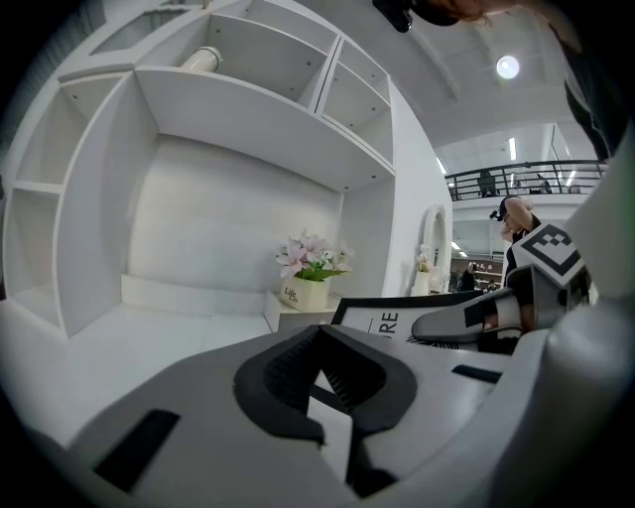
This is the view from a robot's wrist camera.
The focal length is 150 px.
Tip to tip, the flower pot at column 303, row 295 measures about 11 centimeters.
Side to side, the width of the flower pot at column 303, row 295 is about 7 centimeters.
